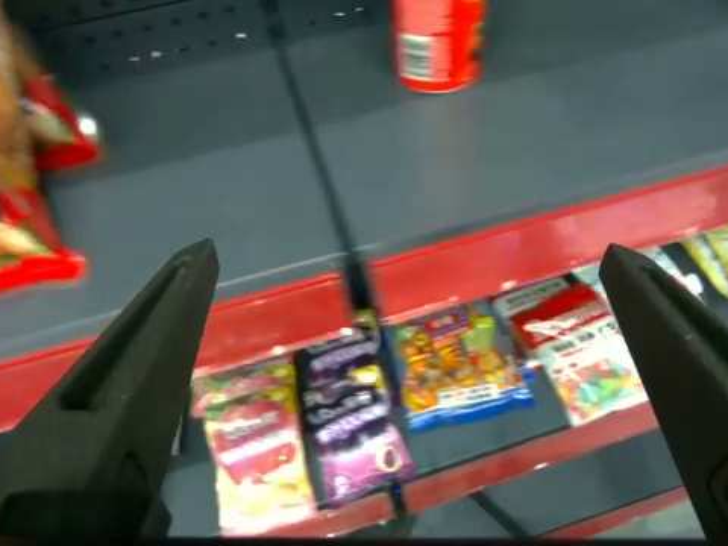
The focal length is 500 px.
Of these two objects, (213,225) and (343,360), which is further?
(343,360)

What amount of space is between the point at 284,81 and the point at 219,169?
12.4cm

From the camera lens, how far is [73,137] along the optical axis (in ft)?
1.242

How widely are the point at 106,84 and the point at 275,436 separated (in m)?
0.429

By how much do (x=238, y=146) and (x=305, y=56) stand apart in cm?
13.9

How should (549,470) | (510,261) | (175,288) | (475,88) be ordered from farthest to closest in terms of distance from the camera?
(549,470)
(475,88)
(510,261)
(175,288)

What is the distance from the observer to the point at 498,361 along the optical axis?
0.650m

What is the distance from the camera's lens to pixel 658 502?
3.033 feet

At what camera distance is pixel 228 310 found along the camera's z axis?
278mm

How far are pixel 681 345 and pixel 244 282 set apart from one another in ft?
0.745

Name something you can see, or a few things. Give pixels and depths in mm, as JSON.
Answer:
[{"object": "snack bags", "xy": [452, 364], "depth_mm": 651}]

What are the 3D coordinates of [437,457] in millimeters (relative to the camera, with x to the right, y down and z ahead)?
(92, 231, 611)

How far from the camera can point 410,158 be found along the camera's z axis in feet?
1.110

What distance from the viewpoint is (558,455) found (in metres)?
0.628

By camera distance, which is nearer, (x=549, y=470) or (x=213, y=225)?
(x=213, y=225)

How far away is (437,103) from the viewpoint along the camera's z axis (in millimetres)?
378

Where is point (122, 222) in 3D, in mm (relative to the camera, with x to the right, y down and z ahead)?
(-158, -33, 329)

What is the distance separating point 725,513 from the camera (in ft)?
0.257
